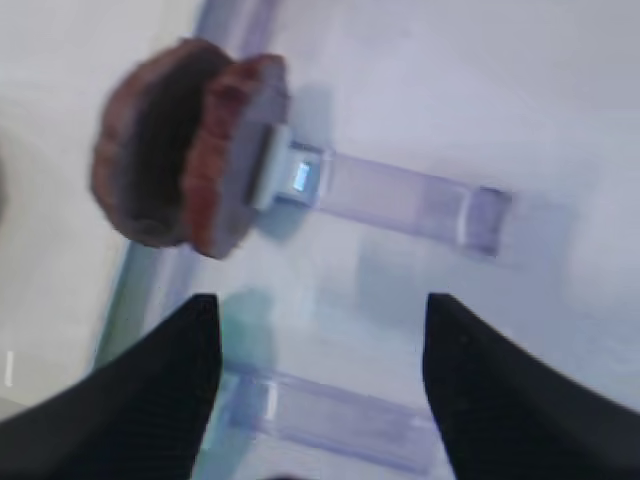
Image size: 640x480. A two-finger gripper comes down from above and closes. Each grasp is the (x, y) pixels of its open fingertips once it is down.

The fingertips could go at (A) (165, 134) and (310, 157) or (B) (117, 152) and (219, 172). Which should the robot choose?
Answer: A

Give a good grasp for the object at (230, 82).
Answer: [[166, 185], [302, 140]]

